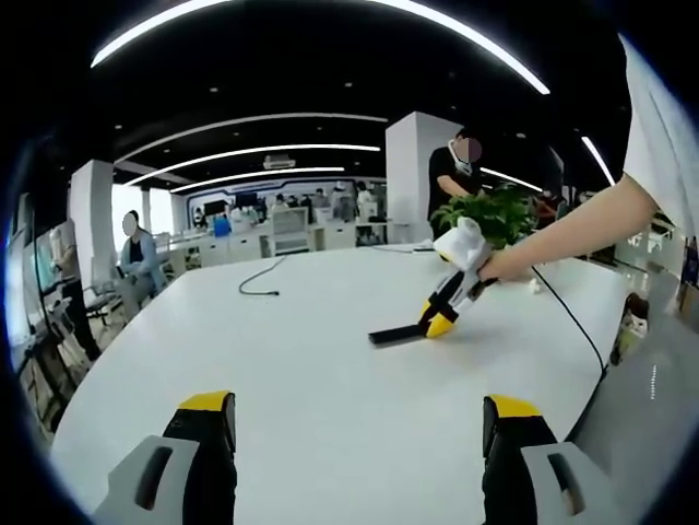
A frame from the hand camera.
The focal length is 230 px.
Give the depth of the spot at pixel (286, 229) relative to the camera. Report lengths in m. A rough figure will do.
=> 2.4 metres or so.
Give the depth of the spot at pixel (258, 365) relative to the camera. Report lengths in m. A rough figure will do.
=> 0.3 metres or so.
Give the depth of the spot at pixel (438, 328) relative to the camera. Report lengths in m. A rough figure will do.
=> 0.4 metres or so.
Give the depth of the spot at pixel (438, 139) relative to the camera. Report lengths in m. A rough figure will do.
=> 2.8 metres or so.
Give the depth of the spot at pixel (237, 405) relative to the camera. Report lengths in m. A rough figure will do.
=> 0.2 metres or so.
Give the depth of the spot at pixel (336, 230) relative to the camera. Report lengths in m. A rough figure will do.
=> 2.7 metres or so.
